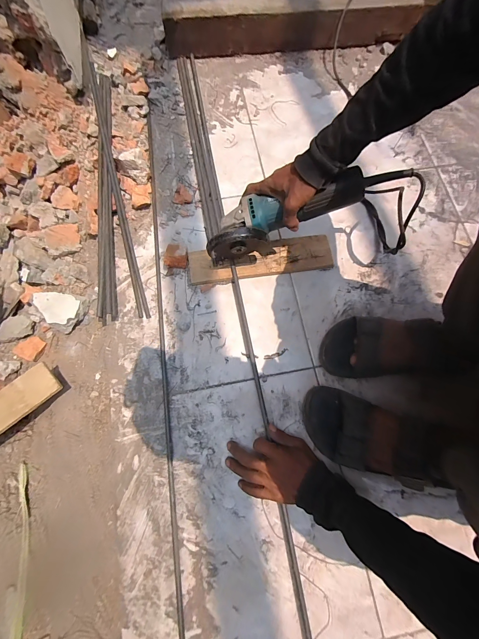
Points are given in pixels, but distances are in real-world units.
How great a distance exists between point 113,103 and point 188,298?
0.533 meters

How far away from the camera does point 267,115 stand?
0.684 meters

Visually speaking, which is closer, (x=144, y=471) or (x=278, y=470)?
(x=278, y=470)

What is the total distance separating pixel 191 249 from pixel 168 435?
358 mm

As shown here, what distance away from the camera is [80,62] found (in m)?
0.619

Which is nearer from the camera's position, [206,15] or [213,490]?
[213,490]

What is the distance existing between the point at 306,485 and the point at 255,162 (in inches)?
25.87

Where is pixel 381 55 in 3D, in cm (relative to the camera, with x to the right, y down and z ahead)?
(37.3, -69.2, 73.3)

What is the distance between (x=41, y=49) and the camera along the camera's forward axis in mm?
571

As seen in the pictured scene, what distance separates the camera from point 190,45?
69.7 centimetres

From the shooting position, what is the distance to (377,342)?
480mm

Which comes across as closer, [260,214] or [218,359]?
[260,214]

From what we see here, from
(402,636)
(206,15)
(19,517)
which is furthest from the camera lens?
(206,15)

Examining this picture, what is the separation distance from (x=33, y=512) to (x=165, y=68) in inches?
40.05

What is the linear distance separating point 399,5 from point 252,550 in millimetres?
1213

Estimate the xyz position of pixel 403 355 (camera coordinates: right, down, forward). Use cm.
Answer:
(27.9, 6.2, 47.5)

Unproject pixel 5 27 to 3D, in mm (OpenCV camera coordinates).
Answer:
(-452, -562, 539)

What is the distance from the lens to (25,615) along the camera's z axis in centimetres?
44.6

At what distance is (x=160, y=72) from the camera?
0.711m

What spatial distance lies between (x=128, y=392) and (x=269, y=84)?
804 millimetres

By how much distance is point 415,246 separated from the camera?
0.588 m

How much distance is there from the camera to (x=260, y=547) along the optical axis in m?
0.437

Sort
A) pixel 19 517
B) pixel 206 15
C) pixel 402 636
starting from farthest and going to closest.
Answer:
pixel 206 15 → pixel 19 517 → pixel 402 636
